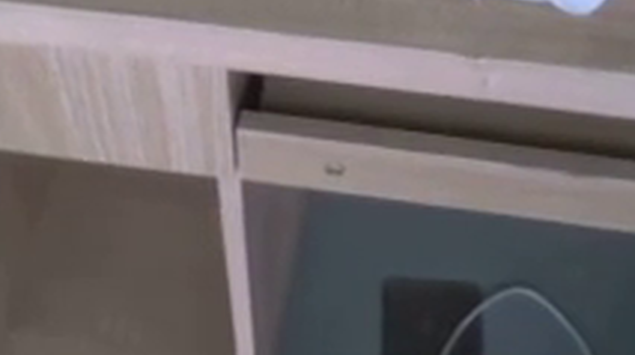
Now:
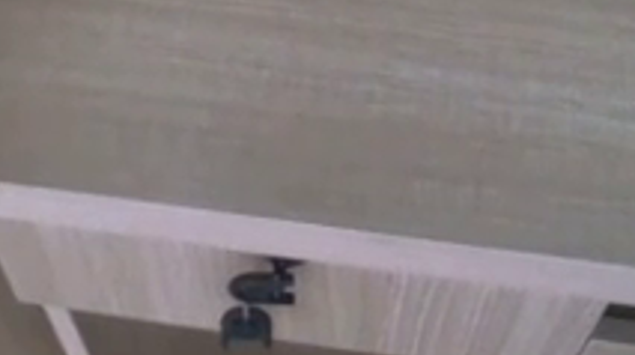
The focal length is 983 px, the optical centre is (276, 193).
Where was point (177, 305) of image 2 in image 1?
out of view
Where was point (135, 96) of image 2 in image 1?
out of view
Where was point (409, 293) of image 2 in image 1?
[67, 81]
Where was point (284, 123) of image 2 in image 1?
out of view
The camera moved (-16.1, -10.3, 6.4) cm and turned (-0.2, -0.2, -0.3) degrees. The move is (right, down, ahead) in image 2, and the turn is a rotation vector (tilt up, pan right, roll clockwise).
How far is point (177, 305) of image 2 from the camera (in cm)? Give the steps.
Same point in image 1: out of view, so can't triangulate
Estimated depth ~ 47.6 cm
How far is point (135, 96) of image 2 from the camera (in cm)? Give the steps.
Same point in image 1: out of view, so can't triangulate
Estimated depth ~ 40.2 cm
